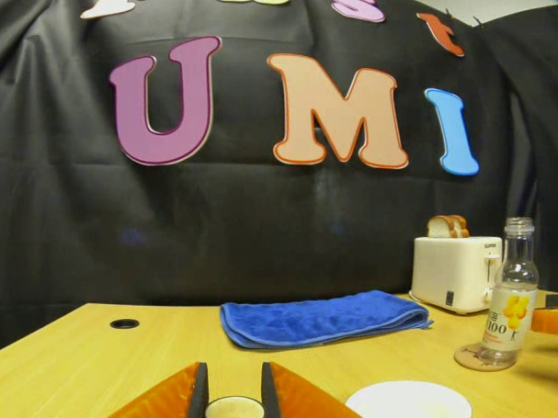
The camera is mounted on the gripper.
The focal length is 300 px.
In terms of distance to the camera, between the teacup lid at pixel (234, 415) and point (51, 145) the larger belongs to point (51, 145).
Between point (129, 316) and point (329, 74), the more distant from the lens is point (329, 74).
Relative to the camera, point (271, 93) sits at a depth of 614 millimeters.
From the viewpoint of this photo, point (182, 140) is 556 millimeters away.
